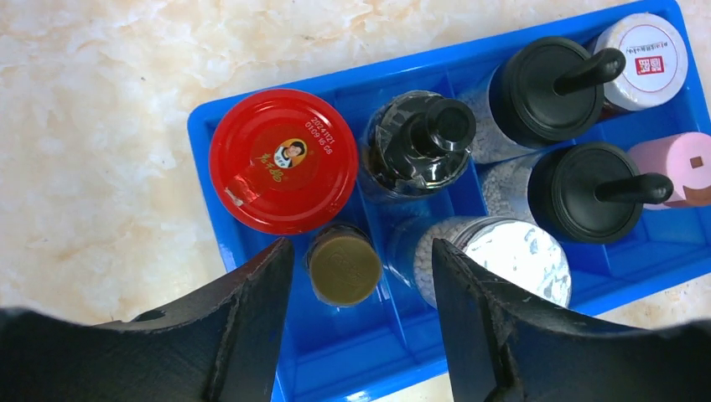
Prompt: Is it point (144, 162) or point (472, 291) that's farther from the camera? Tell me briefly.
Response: Point (144, 162), I'd say.

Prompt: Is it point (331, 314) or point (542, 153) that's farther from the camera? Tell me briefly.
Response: Point (331, 314), I'd say.

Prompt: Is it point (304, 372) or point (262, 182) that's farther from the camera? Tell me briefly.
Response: Point (304, 372), I'd say.

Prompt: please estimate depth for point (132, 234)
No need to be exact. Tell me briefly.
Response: Roughly 282 mm.

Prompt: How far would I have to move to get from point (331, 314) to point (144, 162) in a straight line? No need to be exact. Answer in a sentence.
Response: My estimate is 193 mm.

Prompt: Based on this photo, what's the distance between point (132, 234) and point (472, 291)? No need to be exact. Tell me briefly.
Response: Around 280 mm, point to point.

